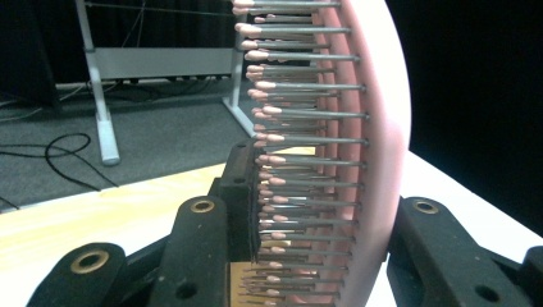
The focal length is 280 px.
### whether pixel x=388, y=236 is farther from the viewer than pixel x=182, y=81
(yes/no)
No

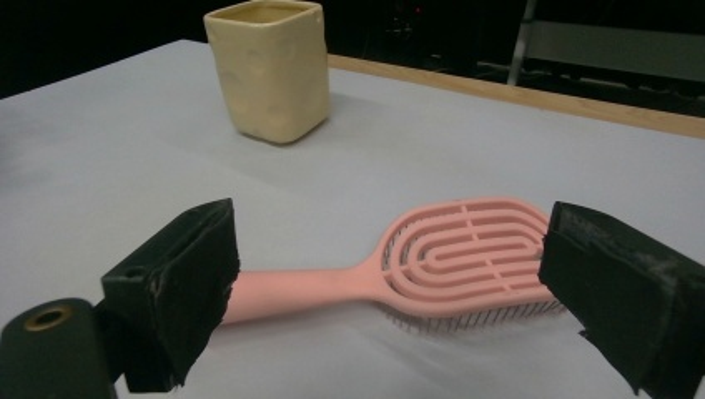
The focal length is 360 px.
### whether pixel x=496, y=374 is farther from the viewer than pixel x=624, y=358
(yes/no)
Yes

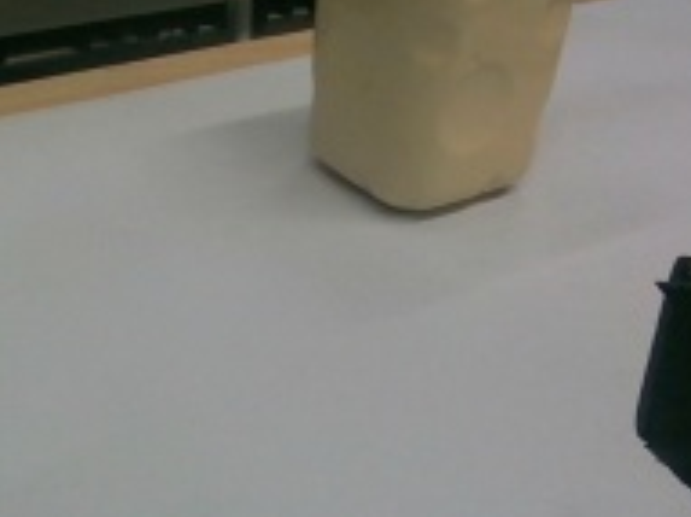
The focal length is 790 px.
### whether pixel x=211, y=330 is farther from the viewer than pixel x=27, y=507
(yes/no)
Yes

